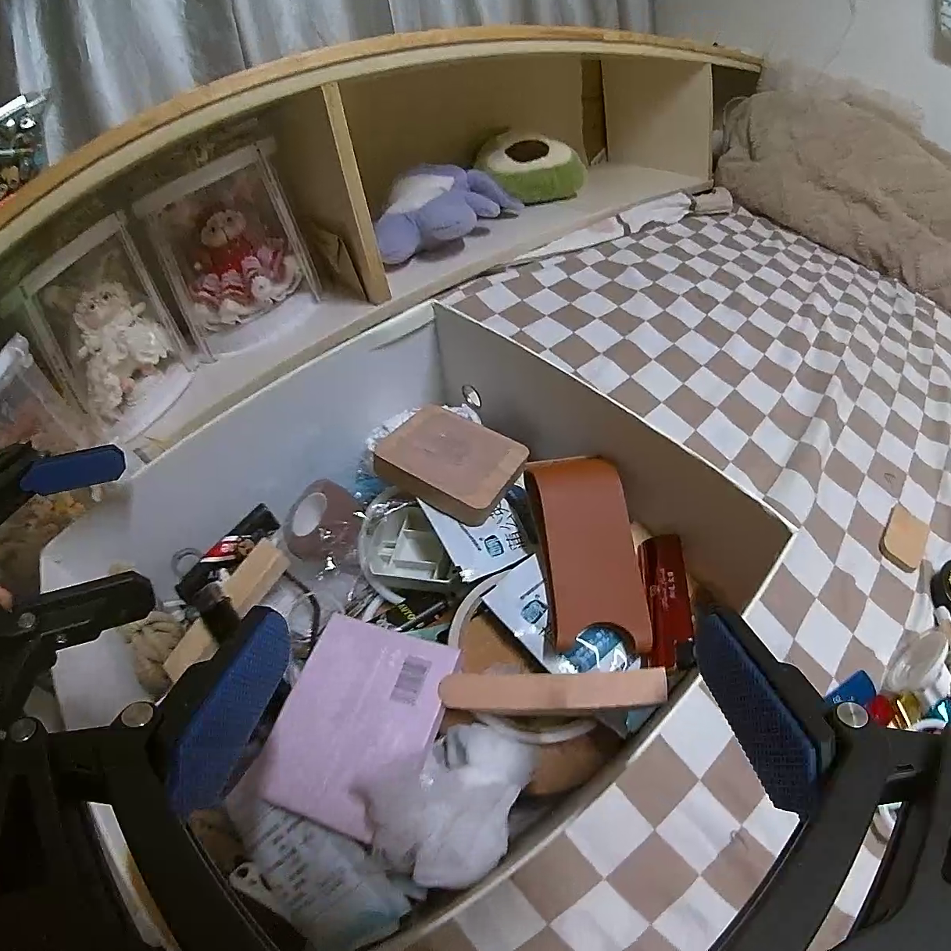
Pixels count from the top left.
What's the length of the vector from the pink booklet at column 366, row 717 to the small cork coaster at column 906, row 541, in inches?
That's roughly 15.7 inches.
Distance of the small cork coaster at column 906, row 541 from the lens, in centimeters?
The small cork coaster at column 906, row 541 sits about 27.9 centimeters away.
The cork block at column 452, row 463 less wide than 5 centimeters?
nope
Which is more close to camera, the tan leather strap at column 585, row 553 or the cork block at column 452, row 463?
The tan leather strap, I think.
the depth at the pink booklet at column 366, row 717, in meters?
Roughly 0.175 meters.
